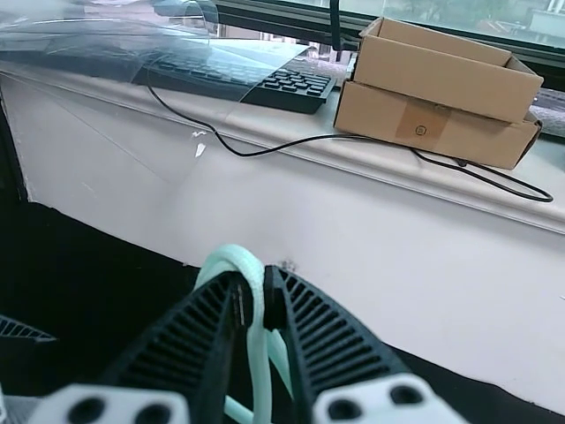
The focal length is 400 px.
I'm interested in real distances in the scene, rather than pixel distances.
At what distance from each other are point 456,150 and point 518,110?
6.3 cm

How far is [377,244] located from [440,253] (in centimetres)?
7.1

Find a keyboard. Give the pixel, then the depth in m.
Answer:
[265, 83], 0.472 m

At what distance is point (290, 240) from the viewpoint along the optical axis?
0.525 metres

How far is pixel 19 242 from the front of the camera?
2.130 ft

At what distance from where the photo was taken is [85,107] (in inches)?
22.02

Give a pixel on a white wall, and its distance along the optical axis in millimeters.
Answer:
(396, 255), 471 millimeters

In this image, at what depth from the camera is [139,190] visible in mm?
602

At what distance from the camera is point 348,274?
0.514 metres

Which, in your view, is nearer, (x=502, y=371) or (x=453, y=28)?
(x=502, y=371)

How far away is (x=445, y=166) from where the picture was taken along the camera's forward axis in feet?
1.276

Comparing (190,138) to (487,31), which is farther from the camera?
(487,31)

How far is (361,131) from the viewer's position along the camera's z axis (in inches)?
15.81

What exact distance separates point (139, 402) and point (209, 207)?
0.493 metres

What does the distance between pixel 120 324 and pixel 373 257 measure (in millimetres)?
340

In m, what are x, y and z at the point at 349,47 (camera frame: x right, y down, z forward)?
(0.107, -0.310, 0.749)

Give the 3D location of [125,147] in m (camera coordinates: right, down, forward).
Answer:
(-0.237, -0.092, 0.568)

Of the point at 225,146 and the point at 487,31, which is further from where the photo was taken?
the point at 487,31

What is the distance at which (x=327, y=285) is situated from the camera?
1.759 feet
